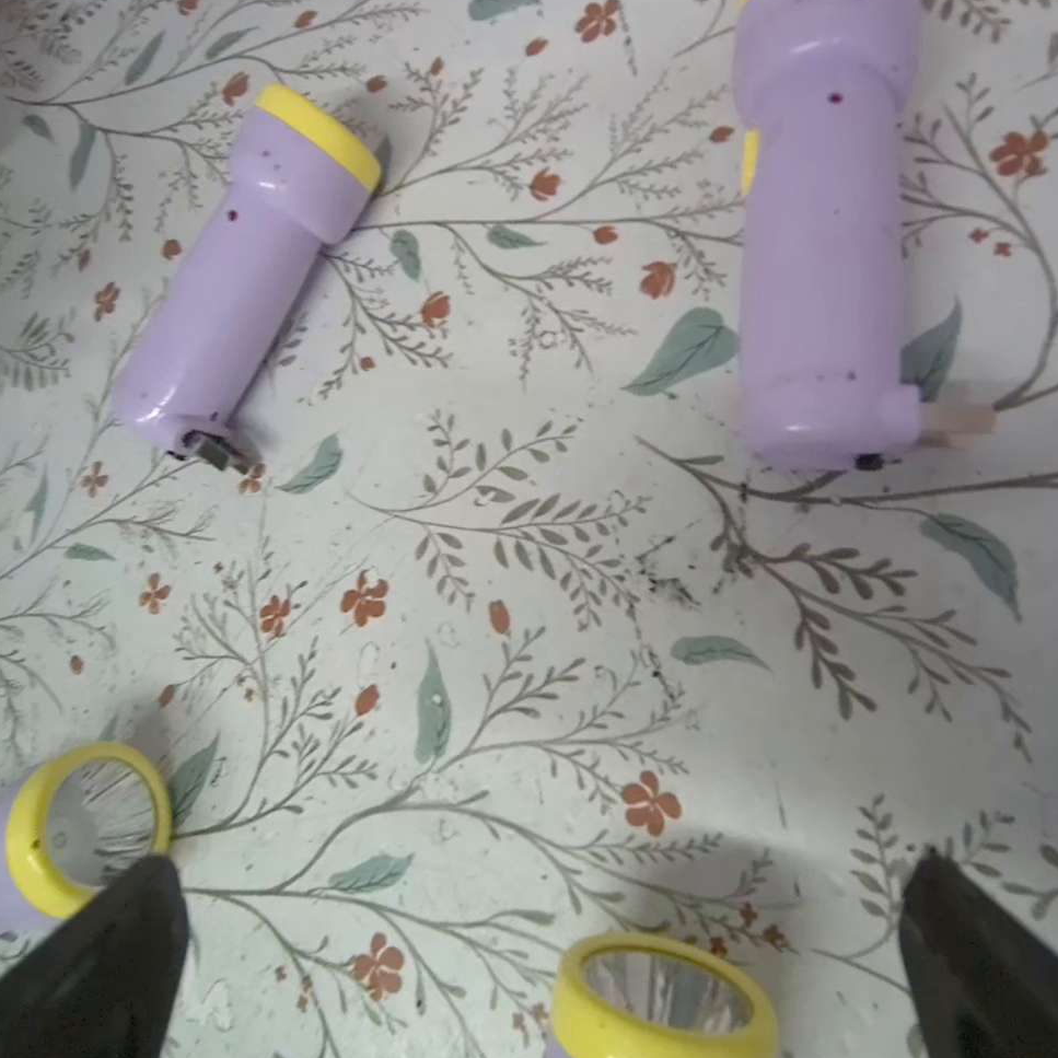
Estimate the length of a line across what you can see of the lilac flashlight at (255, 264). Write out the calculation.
True size ~ 11.8 cm
Opposite edges: (170, 452), (324, 112)
Size in pixels = sqrt((324 - 170)**2 + (452 - 112)**2) = 373 px
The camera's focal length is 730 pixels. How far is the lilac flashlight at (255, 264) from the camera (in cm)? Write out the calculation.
Distance = focal length * true size / size in pixels = 730 * 11.8 / 373 = 23.1 cm
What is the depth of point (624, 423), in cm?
21.5
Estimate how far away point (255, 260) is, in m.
0.250
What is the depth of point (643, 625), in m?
0.198
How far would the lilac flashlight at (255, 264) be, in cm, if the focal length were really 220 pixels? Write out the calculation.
Distance = focal length * true size / size in pixels = 220 * 11.8 / 373 = 7.0 cm
